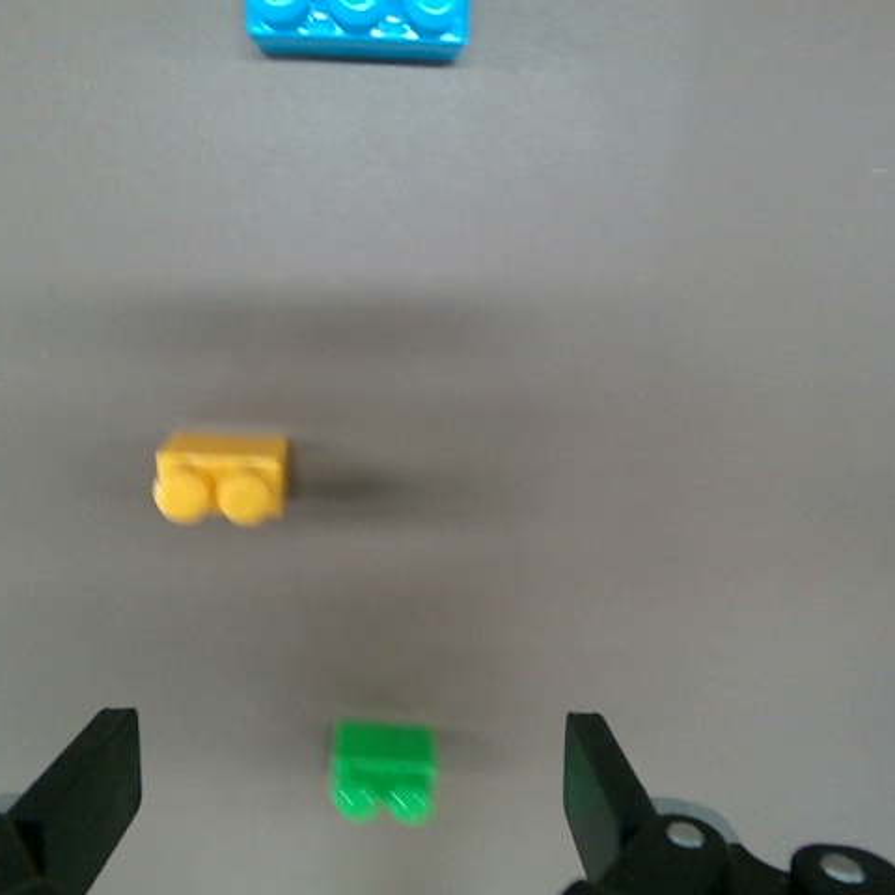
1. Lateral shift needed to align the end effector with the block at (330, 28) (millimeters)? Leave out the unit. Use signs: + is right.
-20
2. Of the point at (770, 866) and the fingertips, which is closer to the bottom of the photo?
the point at (770, 866)
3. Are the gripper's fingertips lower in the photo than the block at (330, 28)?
yes
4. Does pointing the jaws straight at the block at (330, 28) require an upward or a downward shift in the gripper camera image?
up
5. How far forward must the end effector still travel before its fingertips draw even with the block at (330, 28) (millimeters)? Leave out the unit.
166
